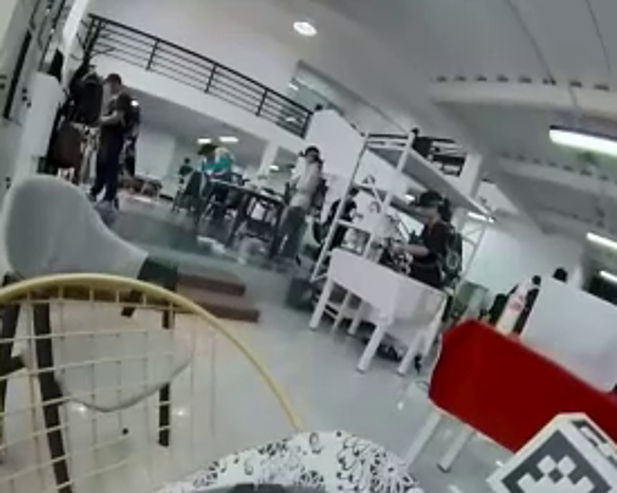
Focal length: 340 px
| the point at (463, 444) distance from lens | 1.52 meters |
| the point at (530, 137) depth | 3.87 meters |
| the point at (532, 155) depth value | 4.31 meters |
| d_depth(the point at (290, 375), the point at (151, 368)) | 1.22 meters |
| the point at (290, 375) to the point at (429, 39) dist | 3.17 meters |
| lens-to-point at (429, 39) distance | 3.02 meters |
